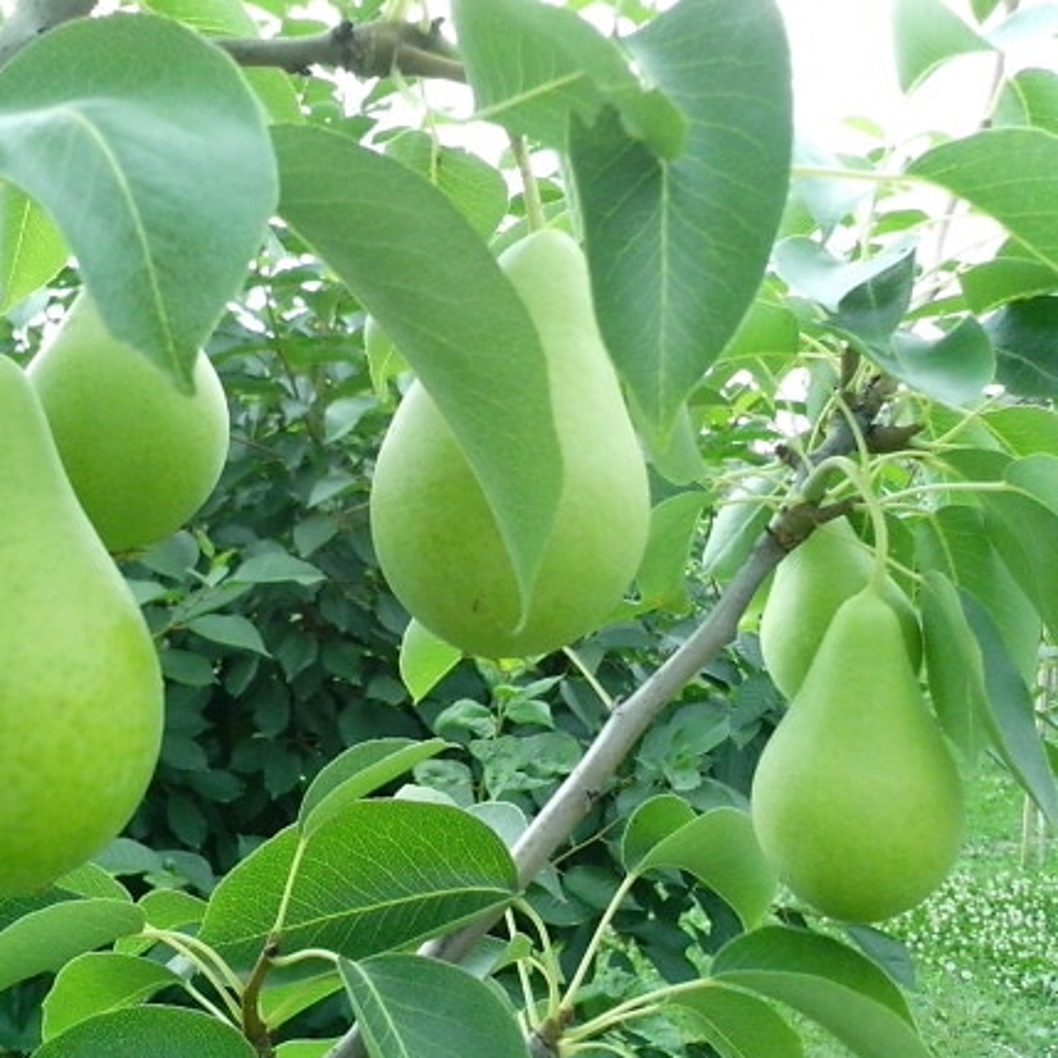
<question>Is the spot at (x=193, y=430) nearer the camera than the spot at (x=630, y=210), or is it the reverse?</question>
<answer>Looks like the spot at (x=630, y=210).</answer>
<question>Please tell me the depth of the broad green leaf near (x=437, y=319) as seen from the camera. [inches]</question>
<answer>18.0 inches, roughly.</answer>
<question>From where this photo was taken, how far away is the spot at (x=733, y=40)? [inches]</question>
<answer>18.1 inches or so.</answer>
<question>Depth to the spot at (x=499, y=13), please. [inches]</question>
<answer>Looks like 18.7 inches.</answer>
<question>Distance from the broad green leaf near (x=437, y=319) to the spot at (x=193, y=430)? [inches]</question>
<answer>I get 3.7 inches.</answer>
